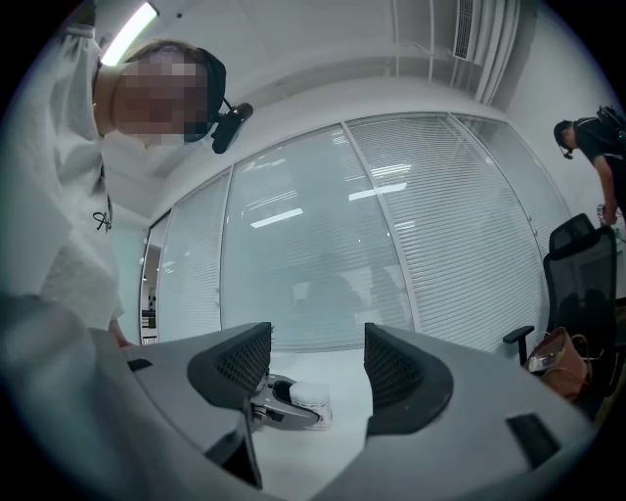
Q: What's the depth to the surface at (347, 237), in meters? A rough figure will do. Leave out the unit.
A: 0.75
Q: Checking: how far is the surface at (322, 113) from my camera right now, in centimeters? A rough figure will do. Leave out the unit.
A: 111
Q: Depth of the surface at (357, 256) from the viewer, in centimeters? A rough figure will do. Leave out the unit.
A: 71
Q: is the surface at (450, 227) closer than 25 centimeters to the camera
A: No
